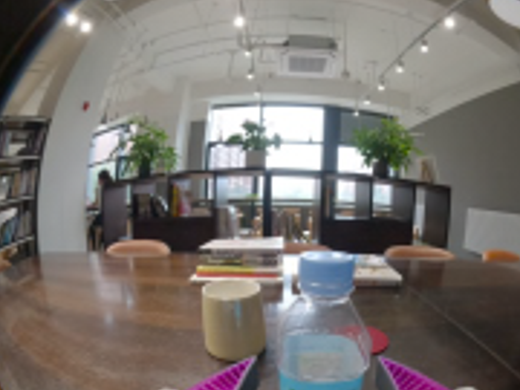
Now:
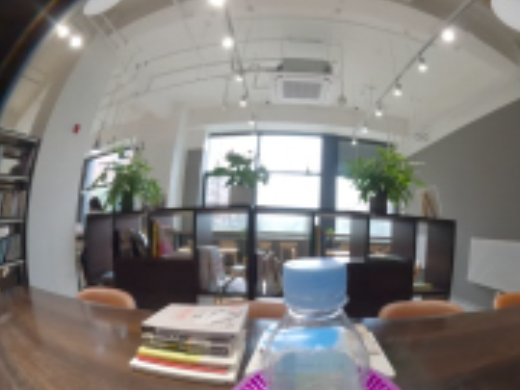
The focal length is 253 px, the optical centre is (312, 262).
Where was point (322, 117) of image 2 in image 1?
[325, 89]
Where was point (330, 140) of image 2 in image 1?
[333, 111]
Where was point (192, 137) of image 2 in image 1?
[195, 109]
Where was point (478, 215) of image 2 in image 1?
[475, 187]
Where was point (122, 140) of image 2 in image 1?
[125, 115]
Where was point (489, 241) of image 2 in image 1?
[485, 212]
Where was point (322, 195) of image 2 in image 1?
[324, 162]
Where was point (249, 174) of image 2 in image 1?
[263, 141]
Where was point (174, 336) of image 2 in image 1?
[230, 254]
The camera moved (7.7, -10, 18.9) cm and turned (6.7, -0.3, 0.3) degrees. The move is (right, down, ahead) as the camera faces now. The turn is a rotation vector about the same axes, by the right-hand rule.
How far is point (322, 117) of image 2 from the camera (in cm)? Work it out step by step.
In image 1: (325, 89)
Lens distortion: too large to triangulate
Depth ~ 548.7 cm
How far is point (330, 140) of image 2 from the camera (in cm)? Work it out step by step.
In image 1: (333, 111)
Lens distortion: too large to triangulate
Depth ~ 617.9 cm
